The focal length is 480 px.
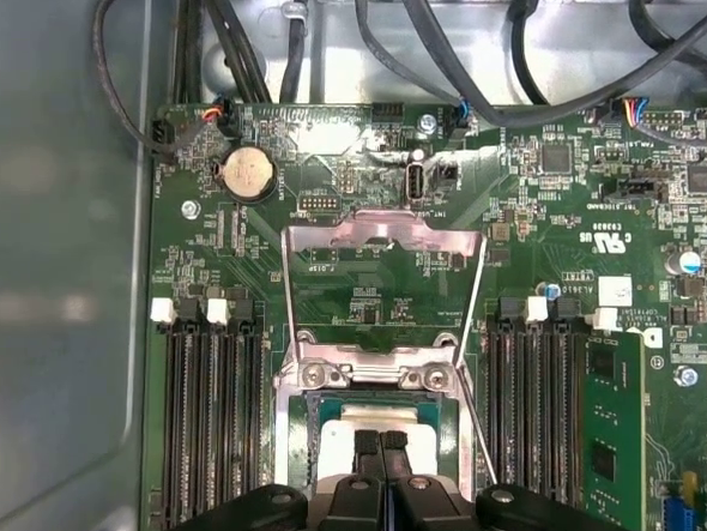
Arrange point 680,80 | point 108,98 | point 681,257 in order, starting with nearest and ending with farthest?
point 108,98, point 681,257, point 680,80

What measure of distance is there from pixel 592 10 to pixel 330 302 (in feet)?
0.57

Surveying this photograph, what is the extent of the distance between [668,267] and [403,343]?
0.11 m

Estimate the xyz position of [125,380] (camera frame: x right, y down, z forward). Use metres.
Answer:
(-0.085, 0.043, 0.177)

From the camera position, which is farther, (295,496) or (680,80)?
(680,80)

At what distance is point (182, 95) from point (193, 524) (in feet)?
0.57

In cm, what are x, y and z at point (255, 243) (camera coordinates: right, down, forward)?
(-3.9, -0.9, 18.9)

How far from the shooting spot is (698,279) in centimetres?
18.2

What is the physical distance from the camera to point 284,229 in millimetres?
173

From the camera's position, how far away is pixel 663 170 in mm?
187

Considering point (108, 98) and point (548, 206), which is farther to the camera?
point (548, 206)

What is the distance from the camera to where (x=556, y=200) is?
18.9 cm

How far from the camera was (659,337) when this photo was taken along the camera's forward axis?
0.18 meters

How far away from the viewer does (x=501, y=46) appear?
20.7 cm

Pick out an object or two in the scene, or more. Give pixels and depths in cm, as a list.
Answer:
- cover (386, 228): 17.8 cm
- green board (548, 213): 18.8 cm

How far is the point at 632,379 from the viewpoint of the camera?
6.01 inches

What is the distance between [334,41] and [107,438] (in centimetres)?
18.3

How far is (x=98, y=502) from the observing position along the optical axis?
15.9cm
